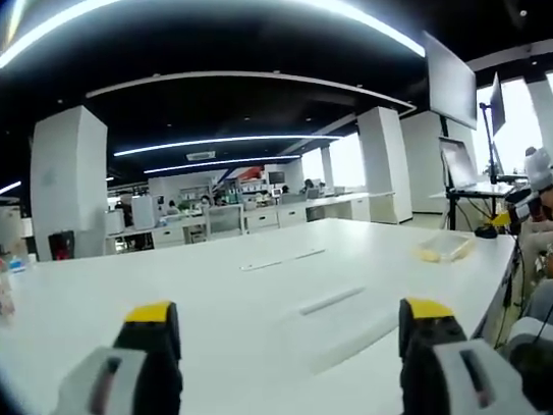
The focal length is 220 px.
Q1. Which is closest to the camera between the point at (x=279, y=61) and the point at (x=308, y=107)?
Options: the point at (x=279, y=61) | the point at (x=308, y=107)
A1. the point at (x=279, y=61)

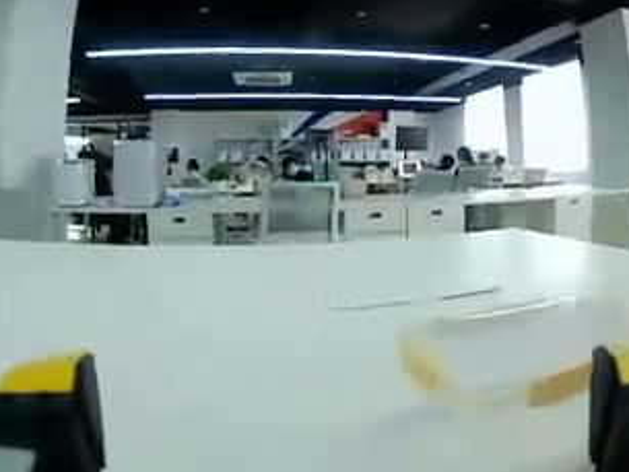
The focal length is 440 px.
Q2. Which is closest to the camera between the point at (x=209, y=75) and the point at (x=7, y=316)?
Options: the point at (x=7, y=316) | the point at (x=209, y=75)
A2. the point at (x=7, y=316)

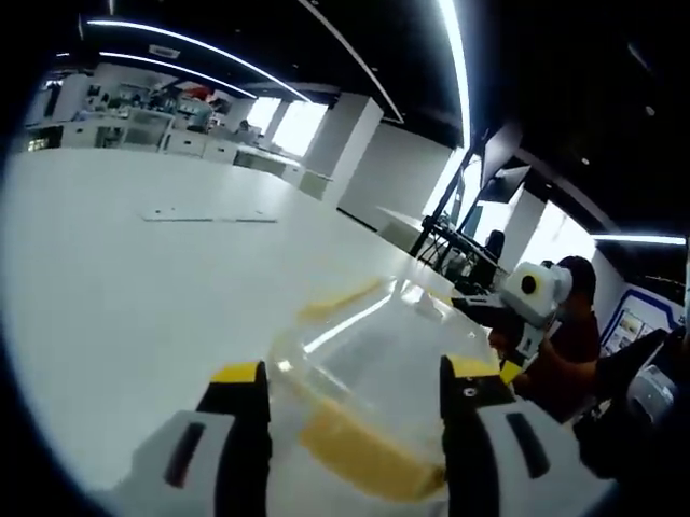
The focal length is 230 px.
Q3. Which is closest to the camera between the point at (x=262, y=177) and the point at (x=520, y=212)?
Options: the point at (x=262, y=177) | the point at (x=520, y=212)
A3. the point at (x=262, y=177)

